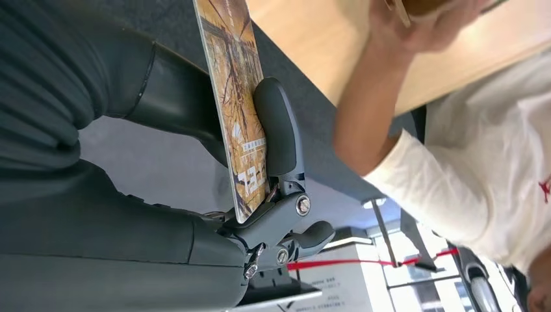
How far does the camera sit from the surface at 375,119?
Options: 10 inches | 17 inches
17 inches
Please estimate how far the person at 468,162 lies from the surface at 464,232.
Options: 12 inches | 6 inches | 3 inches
6 inches
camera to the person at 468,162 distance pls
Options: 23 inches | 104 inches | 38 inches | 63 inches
23 inches
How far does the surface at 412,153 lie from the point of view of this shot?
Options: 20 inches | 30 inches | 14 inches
20 inches
